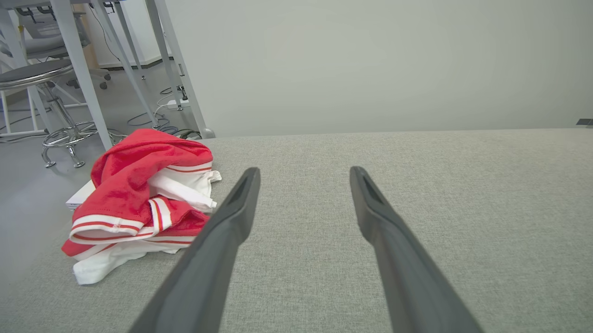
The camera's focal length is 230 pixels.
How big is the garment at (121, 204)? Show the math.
Real span ≈ 16.9 cm
Edges: (72, 225), (210, 168)
Span in the image = √((210 − 72)² + (225 − 168)²) = 149 px
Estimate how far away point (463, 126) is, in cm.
64.1
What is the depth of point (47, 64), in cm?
90.8
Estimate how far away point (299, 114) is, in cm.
68.6
